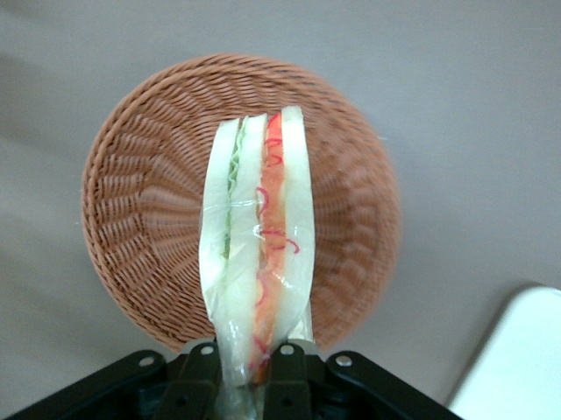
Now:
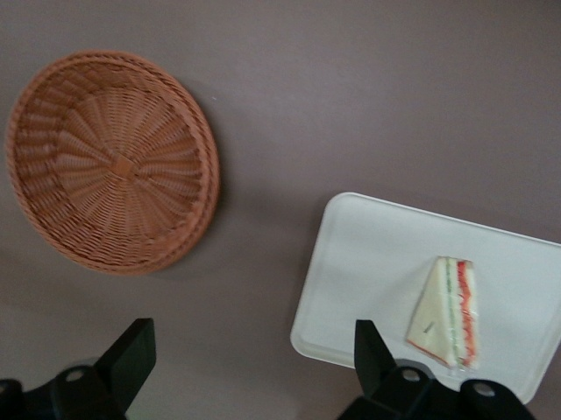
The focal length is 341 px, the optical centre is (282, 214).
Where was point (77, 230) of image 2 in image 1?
[160, 292]
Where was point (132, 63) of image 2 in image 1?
[298, 83]
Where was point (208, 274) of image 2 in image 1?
hidden
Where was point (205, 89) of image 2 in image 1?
[371, 126]
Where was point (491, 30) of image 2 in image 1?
out of view
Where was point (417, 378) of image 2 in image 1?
on the gripper
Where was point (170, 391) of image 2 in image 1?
out of view
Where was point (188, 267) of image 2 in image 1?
hidden
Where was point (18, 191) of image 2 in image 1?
[92, 237]
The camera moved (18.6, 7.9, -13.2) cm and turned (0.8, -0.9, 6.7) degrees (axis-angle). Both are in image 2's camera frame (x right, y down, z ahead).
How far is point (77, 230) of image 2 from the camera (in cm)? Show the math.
Match in image 1: (160, 292)
Lens distortion: small
Without the rotation = (160, 292) rotated by (-0.8, 0.9, -6.7) degrees = (176, 310)
Parallax in x = 176 - 77 = 99 px
Pixels from centre = 176 - 282 = -106 px
Depth = (focal length · move right - pixels from centre · move ahead) / parallax = (341 · 18.6 - (-106) · (-13.2)) / 99 = (6342.6 - 1399.2) / 99 = 4943.4 / 99 = 49.9 cm
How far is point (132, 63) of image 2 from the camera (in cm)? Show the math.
Match in image 1: (298, 83)
Lens distortion: small
Without the rotation = (298, 83) rotated by (-0.8, 0.9, -6.7) degrees = (288, 87)
Parallax in x = 288 - 132 = 156 px
Pixels from centre = 288 - 282 = 6 px
Depth = (focal length · move right - pixels from centre · move ahead) / parallax = (341 · 18.6 - 6 · (-13.2)) / 156 = (6342.6 - (-79.2)) / 156 = 6421.8 / 156 = 41.2 cm
